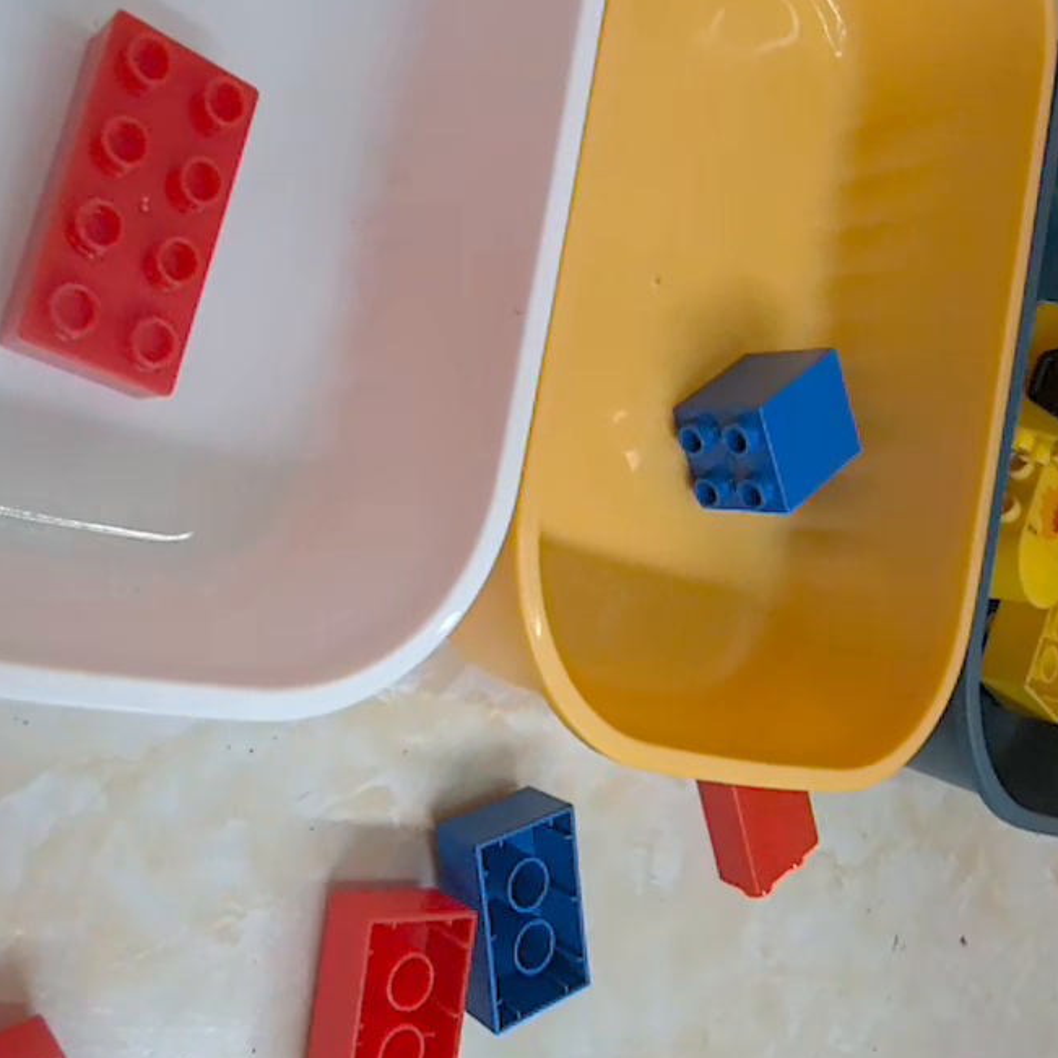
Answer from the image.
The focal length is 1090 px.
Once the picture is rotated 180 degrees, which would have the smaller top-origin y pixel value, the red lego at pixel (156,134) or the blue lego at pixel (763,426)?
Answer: The blue lego
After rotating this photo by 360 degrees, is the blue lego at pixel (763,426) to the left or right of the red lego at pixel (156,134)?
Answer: Right
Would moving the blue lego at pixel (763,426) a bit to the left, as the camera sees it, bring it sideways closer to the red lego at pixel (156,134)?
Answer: Yes
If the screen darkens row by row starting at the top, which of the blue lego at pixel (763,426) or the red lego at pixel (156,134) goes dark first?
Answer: The red lego
